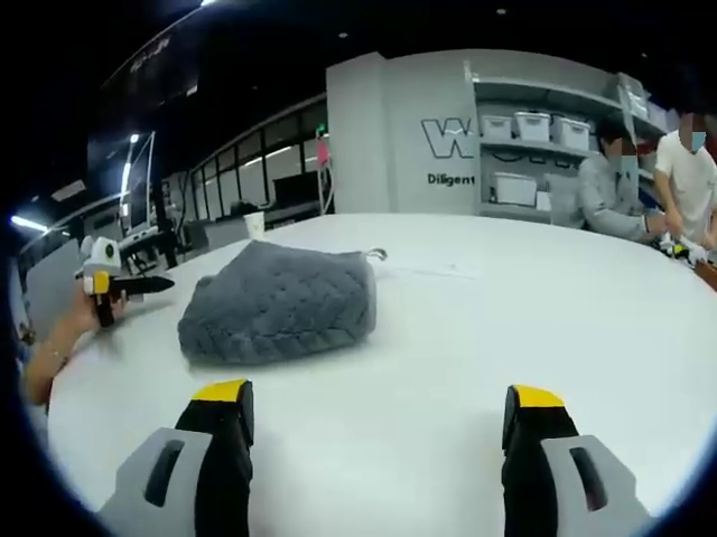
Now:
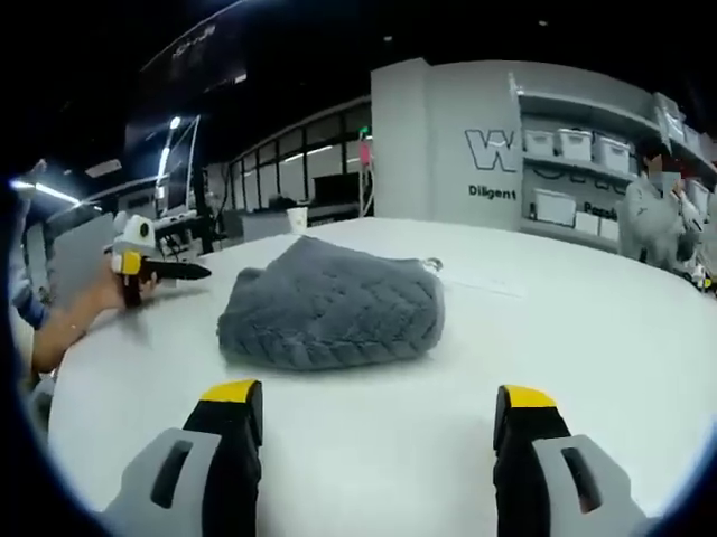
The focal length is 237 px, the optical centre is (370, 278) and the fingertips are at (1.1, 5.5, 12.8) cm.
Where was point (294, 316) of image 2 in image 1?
[241, 314]
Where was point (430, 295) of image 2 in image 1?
[361, 283]
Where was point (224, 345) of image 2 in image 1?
[185, 348]
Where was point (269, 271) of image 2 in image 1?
[221, 276]
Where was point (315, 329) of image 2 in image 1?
[259, 324]
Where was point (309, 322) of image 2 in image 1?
[254, 319]
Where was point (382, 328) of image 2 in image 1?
[317, 317]
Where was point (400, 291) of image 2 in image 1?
[333, 282]
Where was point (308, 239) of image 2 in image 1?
[256, 243]
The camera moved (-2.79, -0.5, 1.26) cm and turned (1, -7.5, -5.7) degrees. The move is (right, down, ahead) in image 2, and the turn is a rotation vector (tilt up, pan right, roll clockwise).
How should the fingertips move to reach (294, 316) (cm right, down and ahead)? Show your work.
Match in image 1: (241, 314)
Lens distortion: too large to triangulate
Depth ≈ 17.0 cm
Right of the camera ≈ -5.8 cm
Down from the camera ≈ 2.9 cm
Offset = (right, down, depth) − fingertips = (-5.8, 2.9, 17.0) − (1.1, 5.5, 12.8) = (-6.9, -2.6, 4.2) cm
Is that point where the fingertips would close? no
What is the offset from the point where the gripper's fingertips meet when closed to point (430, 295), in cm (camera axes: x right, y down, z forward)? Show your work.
Match in image 1: (361, 283)
Lens distortion: small
With the camera's turn undone = (361, 283) rotated by (-1, 7.5, 5.7) degrees = (391, 288)
Disparity in x = 391 − 430 = -39 px
Pixels from centre = 391 − 370 = 21 px
Depth = (focal length × move right − pixels from centre × move ahead) ÷ disparity = (237 × (-2.79) − 21 × 1.26) ÷ (-39) = (-661.23 − 26.46) ÷ (-39) = -687.69 ÷ (-39) = 17.6 cm
Right of the camera = (x − centre x) × depth ÷ focal length = (430 − 370) × 17.6 ÷ 237 = 4.5 cm
Down from the camera = (y − centre y) × depth ÷ focal length = (295 − 278) × 17.6 ÷ 237 = 1.3 cm
Offset = (right, down, depth) − fingertips = (4.5, 1.3, 17.6) − (1.1, 5.5, 12.8) = (3.4, -4.2, 4.8) cm
Is that point where the fingertips would close? no
